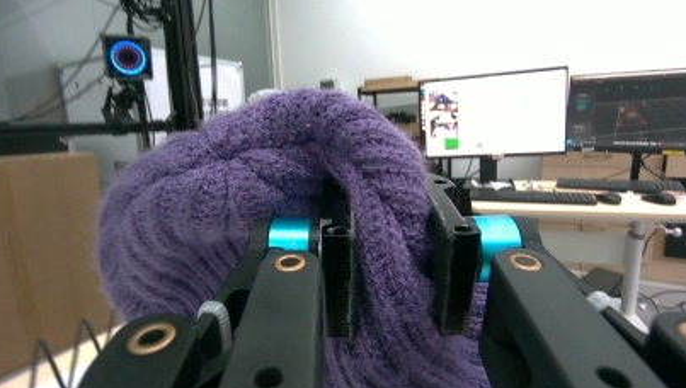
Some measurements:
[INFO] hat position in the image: (240, 208)
